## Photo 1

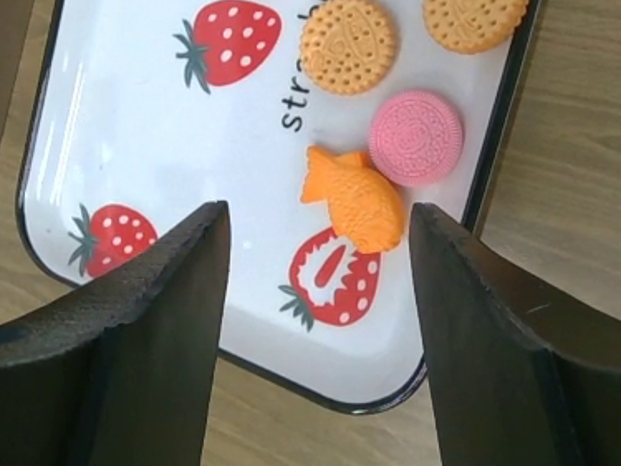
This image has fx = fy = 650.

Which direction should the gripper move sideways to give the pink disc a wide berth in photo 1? left
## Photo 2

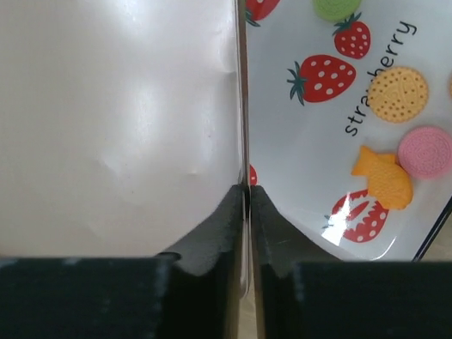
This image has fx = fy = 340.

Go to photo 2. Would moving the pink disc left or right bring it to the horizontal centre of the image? left
